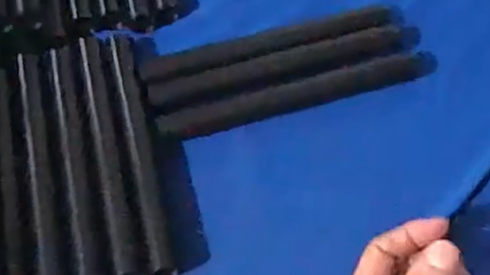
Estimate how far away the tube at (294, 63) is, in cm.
54.2
